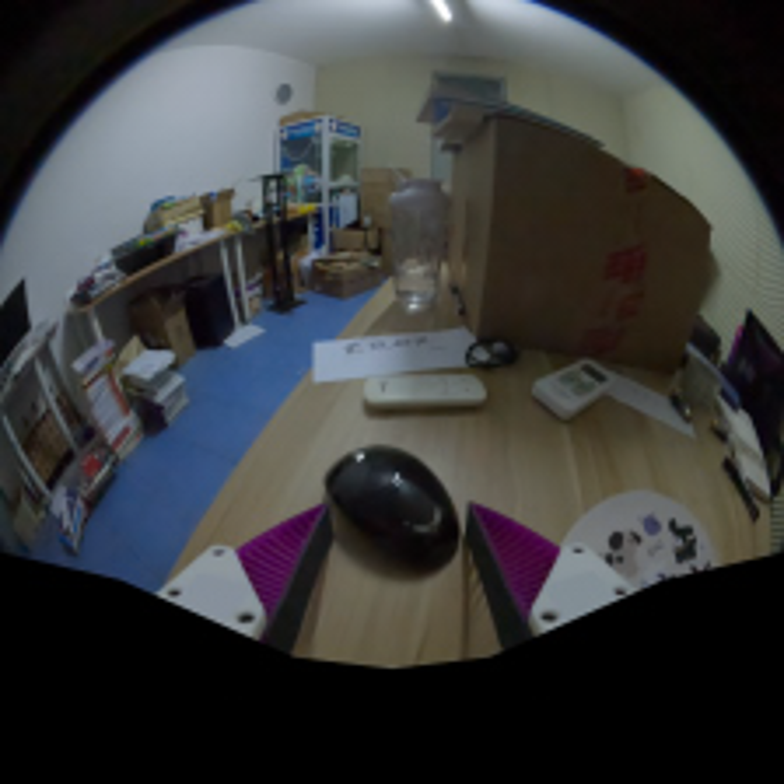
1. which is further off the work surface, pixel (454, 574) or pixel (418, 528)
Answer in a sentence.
Pixel (418, 528) is higher.
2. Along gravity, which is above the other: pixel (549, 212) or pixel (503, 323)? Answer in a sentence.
It's pixel (549, 212).
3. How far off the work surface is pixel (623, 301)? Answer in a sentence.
It's 10 centimeters up.
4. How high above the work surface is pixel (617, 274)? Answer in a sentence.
It's 14 centimeters up.
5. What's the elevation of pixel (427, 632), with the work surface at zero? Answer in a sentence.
It's 0 centimeters up.
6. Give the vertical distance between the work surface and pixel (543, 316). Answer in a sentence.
It's 5 centimeters up.
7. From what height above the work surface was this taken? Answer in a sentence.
The camera is at 20 centimeters.
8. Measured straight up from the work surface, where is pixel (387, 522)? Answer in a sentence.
It's 3 centimeters up.
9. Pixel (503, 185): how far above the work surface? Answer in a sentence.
It's 22 centimeters up.
